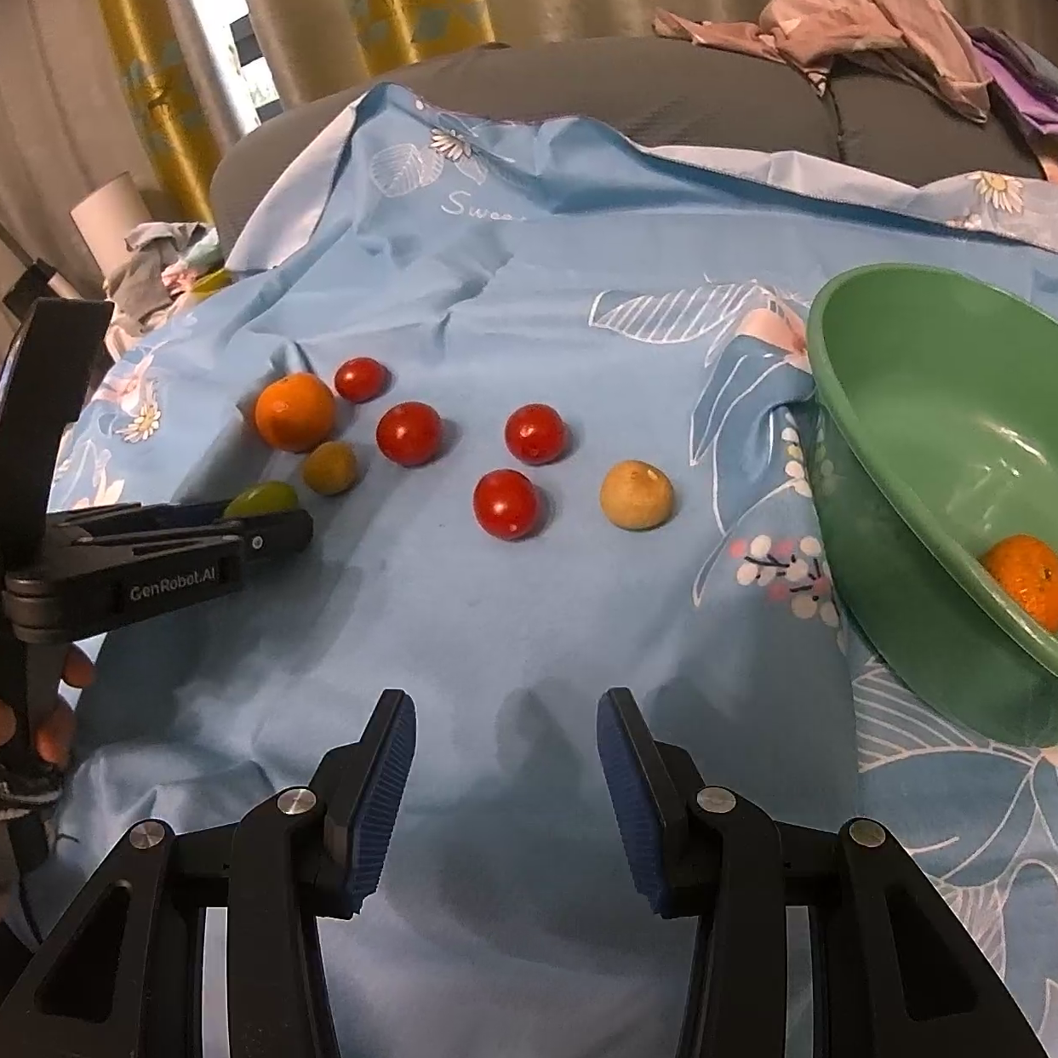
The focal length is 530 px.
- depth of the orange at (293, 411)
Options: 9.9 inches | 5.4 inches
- 9.9 inches
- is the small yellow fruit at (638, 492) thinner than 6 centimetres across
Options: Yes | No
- Yes
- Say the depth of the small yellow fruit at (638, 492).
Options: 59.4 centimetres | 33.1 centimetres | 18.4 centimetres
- 18.4 centimetres
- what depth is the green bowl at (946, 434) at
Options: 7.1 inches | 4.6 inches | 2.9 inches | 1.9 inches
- 7.1 inches
